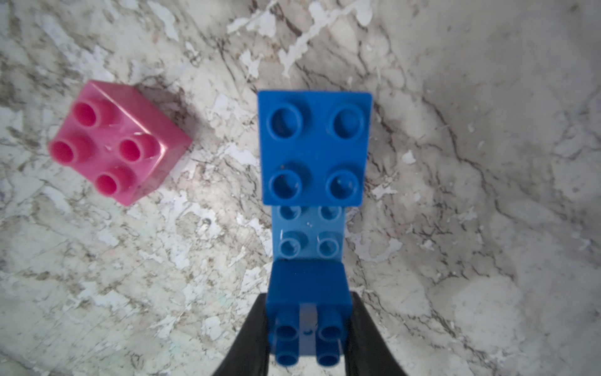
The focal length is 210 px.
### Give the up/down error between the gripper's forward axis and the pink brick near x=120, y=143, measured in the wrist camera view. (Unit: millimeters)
68 mm up

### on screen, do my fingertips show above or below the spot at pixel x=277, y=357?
above

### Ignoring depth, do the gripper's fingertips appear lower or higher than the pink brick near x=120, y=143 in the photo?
lower

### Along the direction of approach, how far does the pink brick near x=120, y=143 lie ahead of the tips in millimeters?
roughly 8 mm

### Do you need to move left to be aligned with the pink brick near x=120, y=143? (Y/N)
Y

